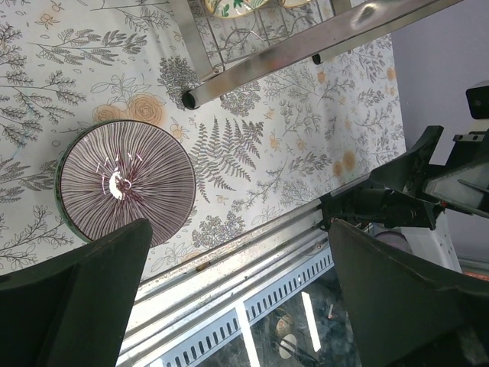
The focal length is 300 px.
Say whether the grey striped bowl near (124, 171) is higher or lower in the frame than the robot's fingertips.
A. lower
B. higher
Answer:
B
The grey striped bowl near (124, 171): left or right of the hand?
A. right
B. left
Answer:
B
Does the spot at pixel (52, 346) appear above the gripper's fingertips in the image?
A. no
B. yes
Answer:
A
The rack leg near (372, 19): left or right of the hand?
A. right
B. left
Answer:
A
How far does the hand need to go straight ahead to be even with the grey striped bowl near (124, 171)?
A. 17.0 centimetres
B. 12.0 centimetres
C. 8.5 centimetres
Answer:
B
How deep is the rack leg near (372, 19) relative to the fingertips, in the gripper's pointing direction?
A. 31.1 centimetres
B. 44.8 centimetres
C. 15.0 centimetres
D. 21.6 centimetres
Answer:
C
